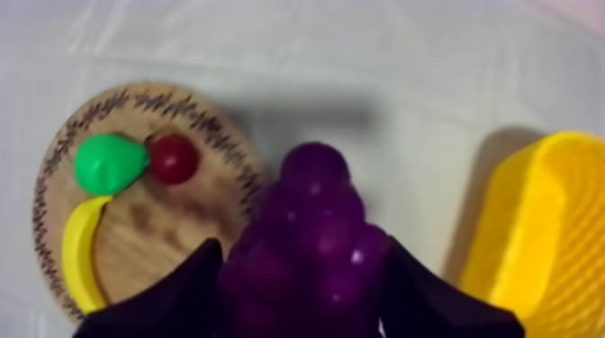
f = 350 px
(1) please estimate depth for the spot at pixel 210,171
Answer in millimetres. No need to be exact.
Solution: approx. 331 millimetres
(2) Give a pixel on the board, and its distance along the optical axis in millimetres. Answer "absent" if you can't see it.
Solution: 194,216, 334 millimetres
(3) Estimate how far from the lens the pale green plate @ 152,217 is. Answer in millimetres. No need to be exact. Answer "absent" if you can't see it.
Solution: absent
